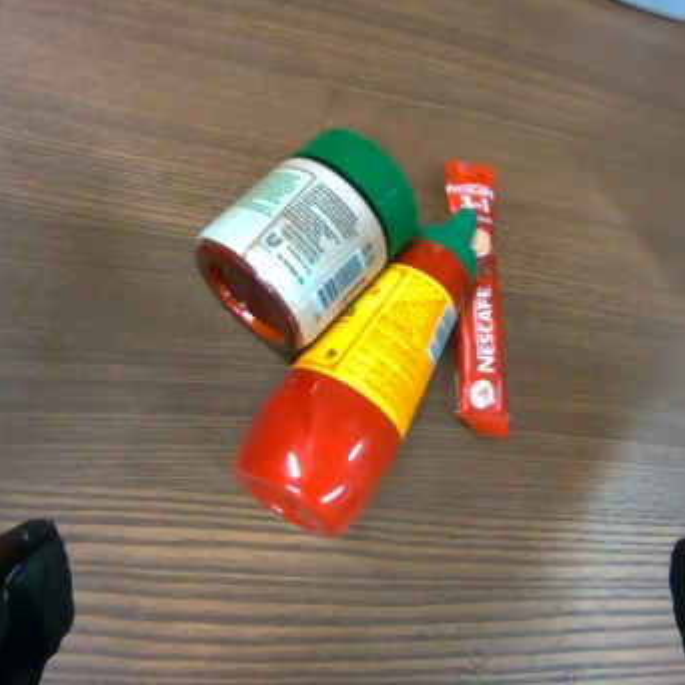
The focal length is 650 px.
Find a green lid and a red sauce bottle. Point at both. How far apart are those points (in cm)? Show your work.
Green lid: pixel (337, 147), depth ≈ 28.2 cm
Red sauce bottle: pixel (333, 421), depth ≈ 25.7 cm
Offset in the image plane ≈ 11.6 cm
Depth offset = 28.2 - 25.7 = 2.5 cm
Distance = sqrt(offset in the image plane^2 + depth offset^2) = sqrt(11.6^2 + 2.5^2) = 11.9 cm
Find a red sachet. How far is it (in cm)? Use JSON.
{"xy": [471, 177], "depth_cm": 36.8}
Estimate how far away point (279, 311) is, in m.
0.265
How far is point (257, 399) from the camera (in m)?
0.307
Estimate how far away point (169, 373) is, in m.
0.295
